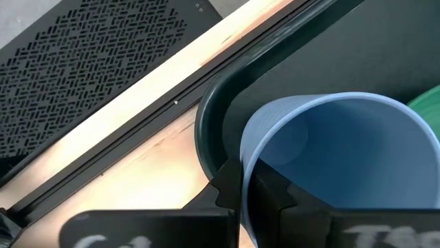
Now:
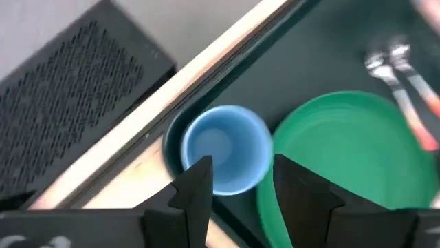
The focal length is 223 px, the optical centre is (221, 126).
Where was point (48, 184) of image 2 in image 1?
[35, 153]
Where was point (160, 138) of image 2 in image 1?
[194, 110]
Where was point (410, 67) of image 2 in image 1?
out of view
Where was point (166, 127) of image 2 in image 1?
[205, 92]
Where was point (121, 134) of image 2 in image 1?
[138, 96]
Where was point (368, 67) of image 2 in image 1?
out of view
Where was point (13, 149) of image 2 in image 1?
[39, 103]
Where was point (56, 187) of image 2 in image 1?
[44, 158]
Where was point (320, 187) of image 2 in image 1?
on the gripper
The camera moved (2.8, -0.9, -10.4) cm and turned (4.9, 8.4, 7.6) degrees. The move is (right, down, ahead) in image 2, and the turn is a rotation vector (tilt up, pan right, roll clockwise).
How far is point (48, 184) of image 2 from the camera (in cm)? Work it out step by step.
In image 1: (35, 153)
Lens distortion: small
With the camera's turn undone = (35, 153) rotated by (-4.9, -8.4, -7.6) degrees = (-26, 210)
Shift in x = -26 - 48 = -74 px
Pixels from centre = -26 - 221 = -247 px
Depth = (focal length × move right - pixels from centre × move ahead) / shift = (223 × 2.8 - (-247) × (-10.4)) / (-74) = (624.4 - 2568.8) / (-74) = -1944.4 / (-74) = 26.3 cm
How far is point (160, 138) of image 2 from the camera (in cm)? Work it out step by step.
In image 1: (194, 110)
Lens distortion: small
With the camera's turn undone = (194, 110) rotated by (-4.9, -8.4, -7.6) degrees = (159, 135)
Shift in y = 135 - 138 = -3 px, too small to triangulate
Depth ≈ 29.3 cm
